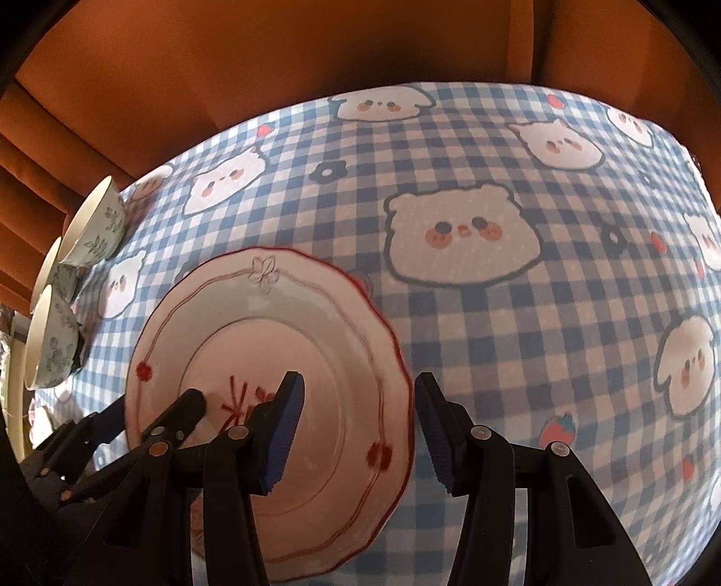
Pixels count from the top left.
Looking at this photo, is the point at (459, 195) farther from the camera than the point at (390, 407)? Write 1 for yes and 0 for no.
1
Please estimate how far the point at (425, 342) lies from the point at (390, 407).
Roughly 2.2 inches.
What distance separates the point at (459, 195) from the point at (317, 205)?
Roughly 4.0 inches.
